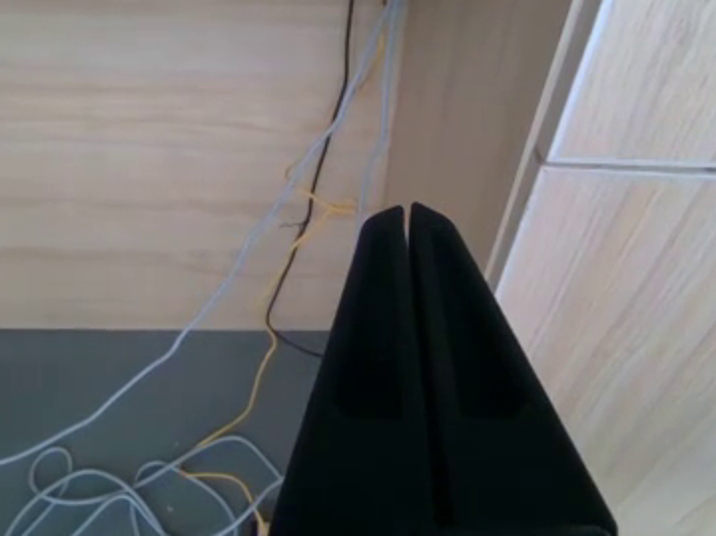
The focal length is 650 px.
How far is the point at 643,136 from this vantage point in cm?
34.8

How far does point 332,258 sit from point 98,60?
0.464 metres

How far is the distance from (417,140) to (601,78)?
1.234 ft

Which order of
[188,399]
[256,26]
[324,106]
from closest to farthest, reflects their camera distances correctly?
[256,26], [324,106], [188,399]

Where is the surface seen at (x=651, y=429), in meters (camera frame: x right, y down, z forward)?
(0.268, 0.147, 0.602)

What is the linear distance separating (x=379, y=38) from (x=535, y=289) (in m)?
0.464

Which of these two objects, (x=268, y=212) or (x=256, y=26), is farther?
(x=268, y=212)

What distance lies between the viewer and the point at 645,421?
0.591m

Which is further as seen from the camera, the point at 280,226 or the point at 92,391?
the point at 92,391

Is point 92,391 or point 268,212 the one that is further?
point 92,391

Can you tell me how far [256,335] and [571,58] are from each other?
0.992 metres

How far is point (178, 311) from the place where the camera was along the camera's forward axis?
121.1cm

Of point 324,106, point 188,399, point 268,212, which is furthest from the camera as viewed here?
point 188,399

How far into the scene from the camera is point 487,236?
0.436 metres

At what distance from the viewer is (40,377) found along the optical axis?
117.3cm

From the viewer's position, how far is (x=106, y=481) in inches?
41.95

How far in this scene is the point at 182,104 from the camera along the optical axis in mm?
888

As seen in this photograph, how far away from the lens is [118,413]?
1.137m

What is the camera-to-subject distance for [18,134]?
3.013 feet

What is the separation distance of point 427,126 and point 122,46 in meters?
0.427

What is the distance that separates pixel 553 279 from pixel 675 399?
219 millimetres

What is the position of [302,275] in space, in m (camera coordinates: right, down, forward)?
(-0.091, 0.017, 1.137)

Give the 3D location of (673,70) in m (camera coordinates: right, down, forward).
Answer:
(0.154, -0.096, 0.319)
